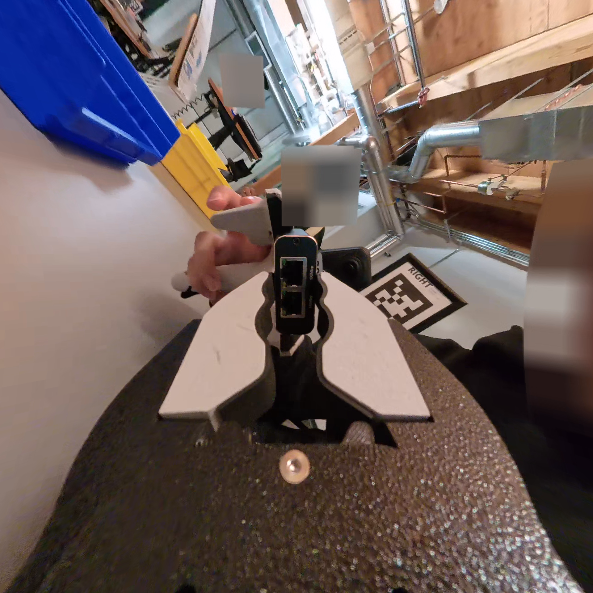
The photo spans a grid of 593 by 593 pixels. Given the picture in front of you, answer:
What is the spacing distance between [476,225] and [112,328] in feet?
13.836

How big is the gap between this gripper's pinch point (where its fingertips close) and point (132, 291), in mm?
190

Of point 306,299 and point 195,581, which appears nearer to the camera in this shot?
point 195,581

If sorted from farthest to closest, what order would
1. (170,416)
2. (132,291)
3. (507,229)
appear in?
(507,229)
(132,291)
(170,416)

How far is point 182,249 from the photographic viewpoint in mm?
422

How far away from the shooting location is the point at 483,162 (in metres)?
3.046

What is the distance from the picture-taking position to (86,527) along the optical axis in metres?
0.044

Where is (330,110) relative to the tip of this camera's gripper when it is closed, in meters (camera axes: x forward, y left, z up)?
(4.016, -0.576, 3.100)

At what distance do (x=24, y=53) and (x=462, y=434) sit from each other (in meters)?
0.438

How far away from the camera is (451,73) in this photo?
2.558 m

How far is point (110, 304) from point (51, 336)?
0.059 m

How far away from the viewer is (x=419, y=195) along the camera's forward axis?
3994 mm

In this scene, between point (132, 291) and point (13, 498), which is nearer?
point (13, 498)

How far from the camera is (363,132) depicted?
3740mm

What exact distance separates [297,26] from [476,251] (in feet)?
15.471

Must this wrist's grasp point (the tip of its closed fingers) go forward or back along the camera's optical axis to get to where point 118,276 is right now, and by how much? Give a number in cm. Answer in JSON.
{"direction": "forward", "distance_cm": 9.6}

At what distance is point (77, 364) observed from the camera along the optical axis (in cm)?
15.8

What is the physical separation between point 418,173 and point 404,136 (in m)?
1.325

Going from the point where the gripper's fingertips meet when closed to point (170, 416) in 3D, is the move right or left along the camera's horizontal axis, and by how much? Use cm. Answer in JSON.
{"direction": "left", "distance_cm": 3.1}

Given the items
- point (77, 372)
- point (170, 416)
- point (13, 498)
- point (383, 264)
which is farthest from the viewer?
point (383, 264)

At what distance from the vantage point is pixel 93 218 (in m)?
0.259

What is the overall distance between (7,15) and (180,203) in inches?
13.84

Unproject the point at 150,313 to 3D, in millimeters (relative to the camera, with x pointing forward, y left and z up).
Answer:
(251, 147, -17)

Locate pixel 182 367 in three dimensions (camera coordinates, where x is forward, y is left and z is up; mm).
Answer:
(74, 34, -21)

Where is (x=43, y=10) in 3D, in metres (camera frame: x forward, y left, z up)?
(0.226, 0.230, 0.260)

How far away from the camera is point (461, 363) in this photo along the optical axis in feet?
1.193

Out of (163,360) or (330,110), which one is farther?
(330,110)
